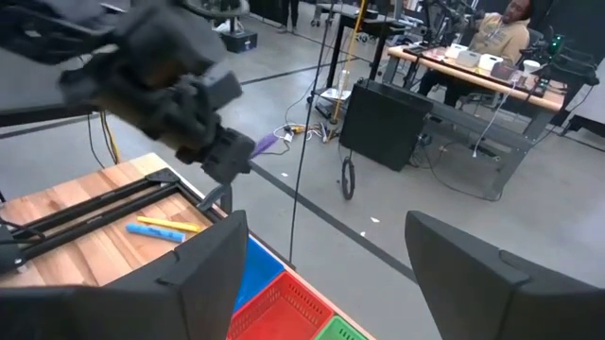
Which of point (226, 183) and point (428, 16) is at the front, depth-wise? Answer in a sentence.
From the camera's viewpoint, the closer of point (226, 183) and point (428, 16) is point (226, 183).

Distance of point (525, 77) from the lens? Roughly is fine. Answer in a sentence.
The distance from the camera to point (525, 77) is 2.3 m.

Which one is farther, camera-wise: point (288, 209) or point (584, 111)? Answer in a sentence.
Comparing point (584, 111) and point (288, 209), the more distant object is point (584, 111).

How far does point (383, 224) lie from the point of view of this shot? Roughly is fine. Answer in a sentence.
Point (383, 224) has a depth from the camera of 2.0 m.

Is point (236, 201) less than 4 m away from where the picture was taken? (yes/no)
Yes.

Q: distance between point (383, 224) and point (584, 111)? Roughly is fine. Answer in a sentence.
Between point (383, 224) and point (584, 111), the distance is 3.7 m.

